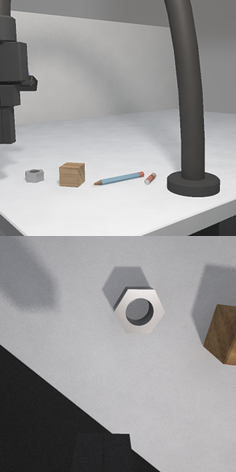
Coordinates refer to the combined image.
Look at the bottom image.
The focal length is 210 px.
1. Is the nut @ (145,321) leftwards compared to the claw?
No
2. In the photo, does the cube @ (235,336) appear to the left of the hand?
No
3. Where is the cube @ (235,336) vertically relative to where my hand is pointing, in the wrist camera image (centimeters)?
up by 4.6
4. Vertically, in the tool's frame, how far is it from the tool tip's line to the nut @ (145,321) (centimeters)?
up by 4.9
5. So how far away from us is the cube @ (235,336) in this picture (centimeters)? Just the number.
14.1
